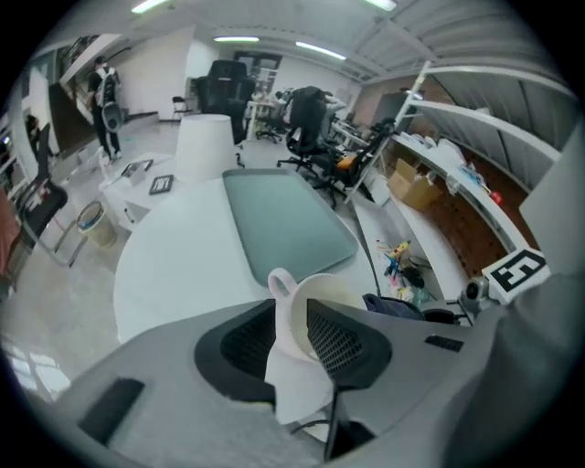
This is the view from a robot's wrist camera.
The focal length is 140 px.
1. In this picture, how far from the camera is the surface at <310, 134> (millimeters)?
1441 mm
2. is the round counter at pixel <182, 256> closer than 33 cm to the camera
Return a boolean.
true
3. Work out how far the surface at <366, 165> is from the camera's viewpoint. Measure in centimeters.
137.3 cm
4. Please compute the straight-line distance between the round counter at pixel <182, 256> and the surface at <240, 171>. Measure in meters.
0.275 m
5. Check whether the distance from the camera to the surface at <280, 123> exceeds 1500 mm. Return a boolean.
true
